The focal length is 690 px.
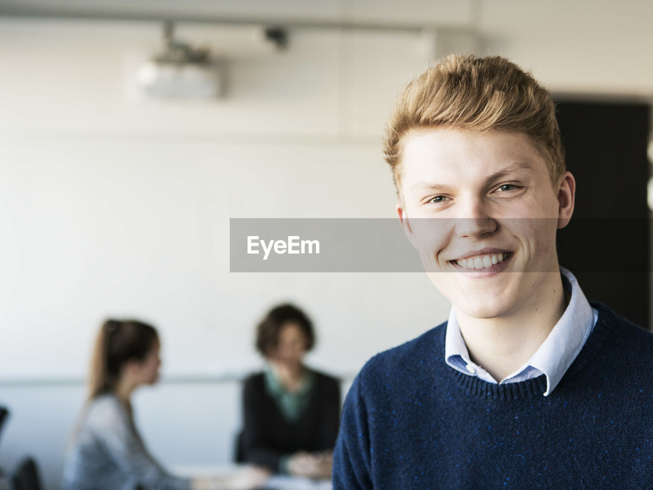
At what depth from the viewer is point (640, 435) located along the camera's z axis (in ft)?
2.96

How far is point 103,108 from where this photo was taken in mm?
4164

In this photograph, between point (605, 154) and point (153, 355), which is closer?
point (153, 355)

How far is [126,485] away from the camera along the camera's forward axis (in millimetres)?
2904

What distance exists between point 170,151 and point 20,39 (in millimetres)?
1085

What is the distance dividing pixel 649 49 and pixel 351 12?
1957mm

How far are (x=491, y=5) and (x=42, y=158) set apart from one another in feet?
9.62

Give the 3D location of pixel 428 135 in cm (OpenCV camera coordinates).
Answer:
(14, -15, 94)

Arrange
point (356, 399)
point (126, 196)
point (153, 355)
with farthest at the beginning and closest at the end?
1. point (126, 196)
2. point (153, 355)
3. point (356, 399)

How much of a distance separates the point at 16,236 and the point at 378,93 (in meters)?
2.35

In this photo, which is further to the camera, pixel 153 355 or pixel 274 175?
pixel 274 175

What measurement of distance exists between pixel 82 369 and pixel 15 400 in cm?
42

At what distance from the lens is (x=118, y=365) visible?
2950 mm

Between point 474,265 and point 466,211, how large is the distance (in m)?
0.08

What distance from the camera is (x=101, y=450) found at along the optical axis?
2.90 m

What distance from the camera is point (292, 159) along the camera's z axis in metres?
4.29

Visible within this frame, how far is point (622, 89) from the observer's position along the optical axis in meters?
4.42

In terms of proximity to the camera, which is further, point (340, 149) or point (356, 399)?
point (340, 149)

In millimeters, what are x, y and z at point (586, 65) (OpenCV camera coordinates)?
(1667, -1154, 4402)

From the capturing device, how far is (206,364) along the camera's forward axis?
4.22 m

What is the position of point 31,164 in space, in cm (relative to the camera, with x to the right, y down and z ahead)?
(-175, -48, 414)

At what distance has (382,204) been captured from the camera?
170 inches

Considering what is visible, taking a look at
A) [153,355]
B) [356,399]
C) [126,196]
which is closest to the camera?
[356,399]
